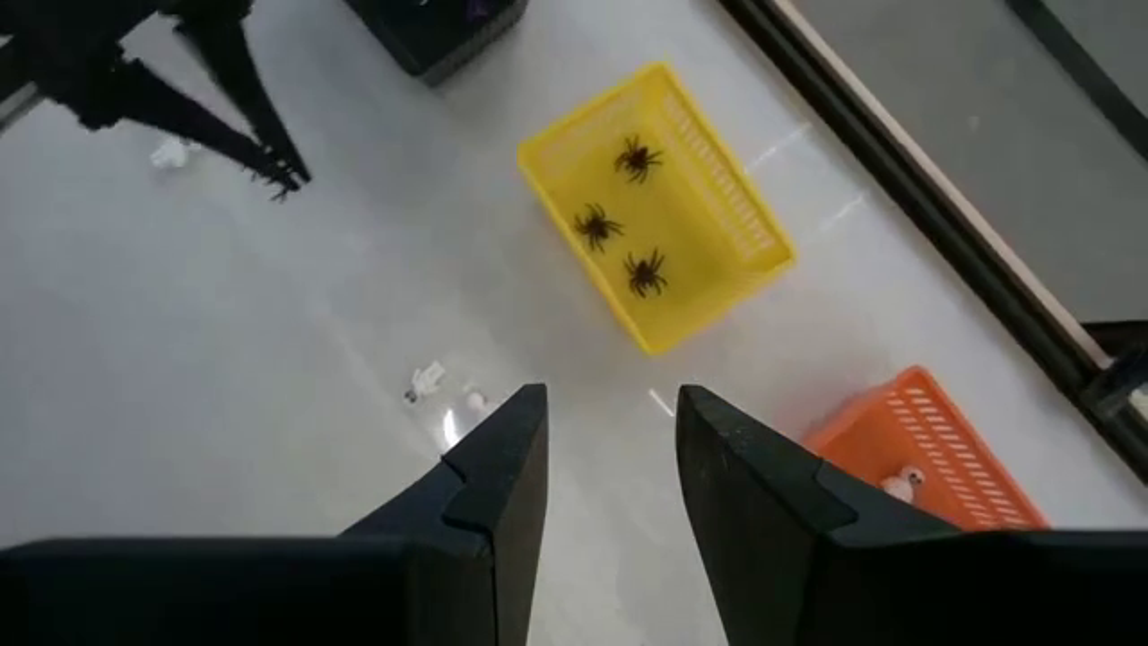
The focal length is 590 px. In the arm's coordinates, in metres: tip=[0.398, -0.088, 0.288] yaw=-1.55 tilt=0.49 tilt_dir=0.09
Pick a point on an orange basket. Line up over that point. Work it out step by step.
Orange basket: at (899, 429)
Where the gripper would land: (601, 406)
Error right in the picture ≈ 0.201 m
Error up in the picture ≈ -0.016 m
Picture right, in the arm's axes = (cos(yaw), sin(yaw)) = (cos(-1.55), sin(-1.55)) = (0.021, -1.000)
Picture up, in the arm's axes = (-sin(yaw), cos(yaw)) = (1.000, 0.021)
Move = error right × picture right + error up × picture up = 0.201 × (0.021, -1.000) + (-0.016) × (1.000, 0.021) = (-0.012, -0.201) m
Goal = tip + move = (0.398, -0.088) + (-0.012, -0.201) = (0.386, -0.289) m
Length of the move = √((-0.012)² + (-0.201)²) = 0.201 m
Lined up before the move (within 0.02 m)? 0.201 ≥ 0.02, so no
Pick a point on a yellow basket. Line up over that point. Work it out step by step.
Yellow basket: at (691, 214)
Where the gripper would land: (601, 406)
Error right in the picture ≈ 0.063 m
Error up in the picture ≈ 0.131 m
Picture right, in the arm's axes = (cos(yaw), sin(yaw)) = (cos(-1.55), sin(-1.55)) = (0.021, -1.000)
Picture up, in the arm's axes = (-sin(yaw), cos(yaw)) = (1.000, 0.021)
Move = error right × picture right + error up × picture up = 0.063 × (0.021, -1.000) + 0.131 × (1.000, 0.021) = (0.132, -0.060) m
Goal = tip + move = (0.398, -0.088) + (0.132, -0.060) = (0.530, -0.148) m
Length of the move = √(0.132² + (-0.060)²) = 0.145 m
Lined up before the move (within 0.02 m)? 0.145 ≥ 0.02, so no
